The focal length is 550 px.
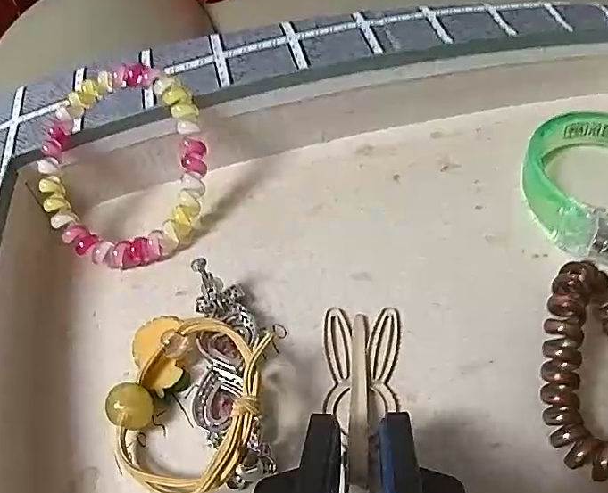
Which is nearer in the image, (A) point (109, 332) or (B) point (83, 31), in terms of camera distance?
(A) point (109, 332)

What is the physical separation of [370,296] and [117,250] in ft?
0.283

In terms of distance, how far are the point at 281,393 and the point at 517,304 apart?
0.075m

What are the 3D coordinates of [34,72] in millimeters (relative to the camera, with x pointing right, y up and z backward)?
(-233, 151, -416)

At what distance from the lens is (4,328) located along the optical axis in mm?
150

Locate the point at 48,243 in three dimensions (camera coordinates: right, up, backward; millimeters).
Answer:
(-93, 2, -185)

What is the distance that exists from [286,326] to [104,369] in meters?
0.059

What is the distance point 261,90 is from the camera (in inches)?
7.73

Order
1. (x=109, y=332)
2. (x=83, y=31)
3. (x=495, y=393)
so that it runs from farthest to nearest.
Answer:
(x=83, y=31)
(x=109, y=332)
(x=495, y=393)

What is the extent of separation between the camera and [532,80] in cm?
21.3

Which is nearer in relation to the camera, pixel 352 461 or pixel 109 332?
pixel 352 461

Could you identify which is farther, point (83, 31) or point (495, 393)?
point (83, 31)

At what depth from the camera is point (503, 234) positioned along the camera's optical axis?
0.176 metres

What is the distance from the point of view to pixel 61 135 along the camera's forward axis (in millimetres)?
183

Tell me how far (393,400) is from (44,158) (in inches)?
5.73

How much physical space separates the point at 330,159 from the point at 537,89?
9.6cm

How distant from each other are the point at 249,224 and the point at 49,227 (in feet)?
0.246

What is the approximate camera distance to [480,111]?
219 mm

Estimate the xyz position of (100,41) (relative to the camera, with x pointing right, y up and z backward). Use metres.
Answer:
(-0.183, 0.183, -0.444)

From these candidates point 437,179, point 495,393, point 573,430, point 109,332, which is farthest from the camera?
point 437,179

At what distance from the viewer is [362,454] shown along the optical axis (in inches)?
5.03

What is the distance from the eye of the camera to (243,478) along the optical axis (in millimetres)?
128

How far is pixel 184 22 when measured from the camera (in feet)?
1.697
